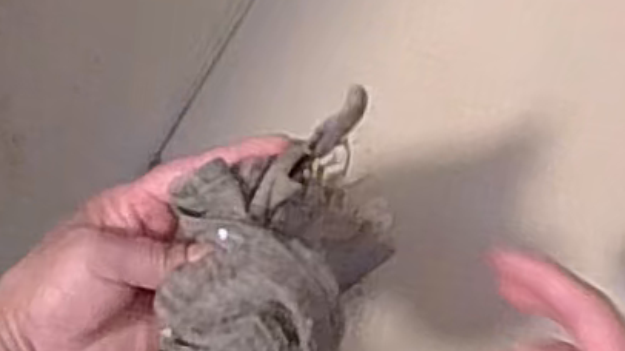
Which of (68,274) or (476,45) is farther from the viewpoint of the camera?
(476,45)

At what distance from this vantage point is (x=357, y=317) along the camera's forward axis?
578 millimetres

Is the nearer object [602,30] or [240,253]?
[240,253]

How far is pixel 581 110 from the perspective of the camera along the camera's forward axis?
0.576 m

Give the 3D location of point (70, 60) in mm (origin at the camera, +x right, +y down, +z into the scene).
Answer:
(-145, -69, 598)

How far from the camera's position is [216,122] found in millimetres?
599

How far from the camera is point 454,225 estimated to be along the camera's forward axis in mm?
583

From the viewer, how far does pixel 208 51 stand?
596mm

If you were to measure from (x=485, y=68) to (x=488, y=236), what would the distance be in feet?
0.319

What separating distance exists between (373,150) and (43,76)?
0.666 feet

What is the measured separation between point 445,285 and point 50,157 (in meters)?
0.252

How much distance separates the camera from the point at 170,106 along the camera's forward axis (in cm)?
60.0

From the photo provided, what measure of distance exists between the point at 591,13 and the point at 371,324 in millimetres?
219

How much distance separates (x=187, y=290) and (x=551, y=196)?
263 millimetres

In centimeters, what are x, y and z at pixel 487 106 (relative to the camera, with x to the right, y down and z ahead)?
(10.1, -3.9, 58.3)

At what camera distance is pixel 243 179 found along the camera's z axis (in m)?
0.417

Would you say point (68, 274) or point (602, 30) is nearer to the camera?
point (68, 274)

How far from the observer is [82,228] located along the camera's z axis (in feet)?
1.407

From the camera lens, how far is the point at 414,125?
1.914 feet

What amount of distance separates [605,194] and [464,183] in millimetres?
79

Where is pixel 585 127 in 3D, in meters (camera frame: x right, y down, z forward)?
(0.155, -0.027, 0.574)
